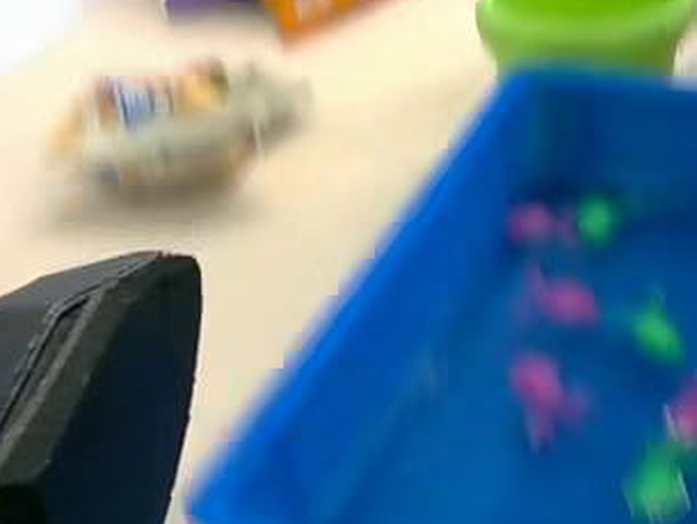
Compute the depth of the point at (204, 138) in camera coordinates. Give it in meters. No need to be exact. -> Its depth is about 0.50 meters.
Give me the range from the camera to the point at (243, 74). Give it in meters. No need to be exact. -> 0.57 meters from the camera.
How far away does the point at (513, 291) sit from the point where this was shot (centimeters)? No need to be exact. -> About 40 centimeters.
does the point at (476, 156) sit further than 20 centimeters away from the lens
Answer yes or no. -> yes
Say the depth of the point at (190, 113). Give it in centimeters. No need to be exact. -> Around 51 centimeters.
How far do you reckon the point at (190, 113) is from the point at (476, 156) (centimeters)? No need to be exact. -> They're about 19 centimeters apart.
